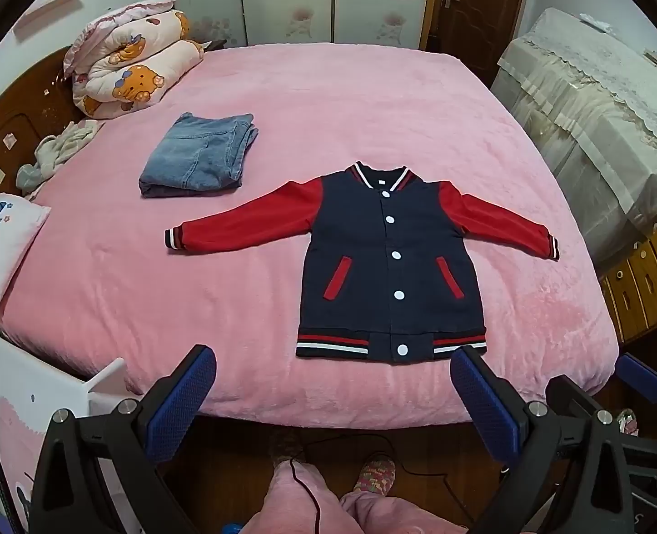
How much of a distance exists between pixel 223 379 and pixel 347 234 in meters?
0.33

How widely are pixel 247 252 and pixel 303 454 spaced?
641mm

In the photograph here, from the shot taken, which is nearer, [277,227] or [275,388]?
[275,388]

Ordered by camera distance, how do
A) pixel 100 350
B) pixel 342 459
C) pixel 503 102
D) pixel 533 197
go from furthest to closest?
pixel 503 102 > pixel 342 459 > pixel 533 197 > pixel 100 350

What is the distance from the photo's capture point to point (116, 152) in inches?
27.50

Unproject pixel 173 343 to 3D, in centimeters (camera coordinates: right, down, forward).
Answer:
(-25.7, 12.6, 40.0)

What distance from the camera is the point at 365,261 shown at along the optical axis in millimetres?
476

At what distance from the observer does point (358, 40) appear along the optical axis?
64.19 inches

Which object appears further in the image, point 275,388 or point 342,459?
point 342,459

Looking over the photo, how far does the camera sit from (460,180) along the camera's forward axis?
1.958 feet

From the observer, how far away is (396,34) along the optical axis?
5.063 feet

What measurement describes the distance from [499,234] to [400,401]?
15.10 inches

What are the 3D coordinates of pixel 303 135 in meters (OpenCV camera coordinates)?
(-0.065, -0.346, 0.680)

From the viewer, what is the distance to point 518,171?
0.63 m

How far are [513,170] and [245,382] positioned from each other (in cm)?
82.0

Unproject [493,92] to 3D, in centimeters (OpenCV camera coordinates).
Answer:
(122.2, -130.3, 151.0)

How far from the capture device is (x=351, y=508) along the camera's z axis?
549 mm

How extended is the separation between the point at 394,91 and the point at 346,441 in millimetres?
1209

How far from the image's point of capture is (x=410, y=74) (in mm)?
953

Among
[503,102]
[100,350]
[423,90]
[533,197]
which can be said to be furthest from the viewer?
[503,102]

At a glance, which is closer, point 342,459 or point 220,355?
point 220,355

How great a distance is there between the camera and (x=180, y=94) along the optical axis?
909 mm

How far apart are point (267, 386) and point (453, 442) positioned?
0.76 metres
